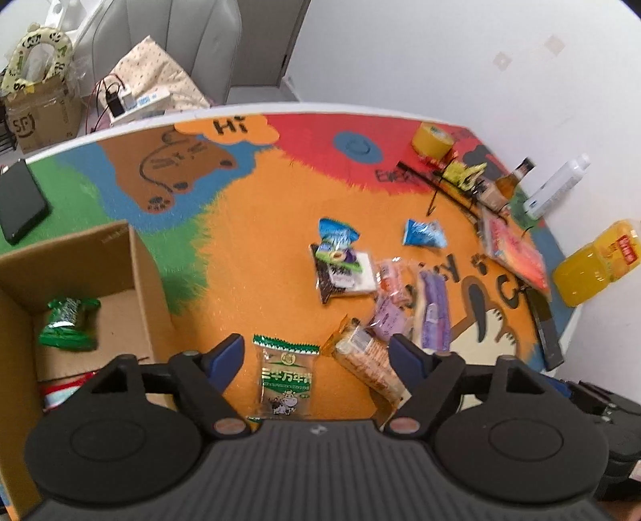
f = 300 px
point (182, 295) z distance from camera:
280 mm
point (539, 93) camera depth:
571 mm
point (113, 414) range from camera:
54 mm
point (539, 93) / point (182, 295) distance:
992 mm
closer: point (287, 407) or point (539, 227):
point (287, 407)
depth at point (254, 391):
258 mm
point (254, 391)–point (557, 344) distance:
546 mm
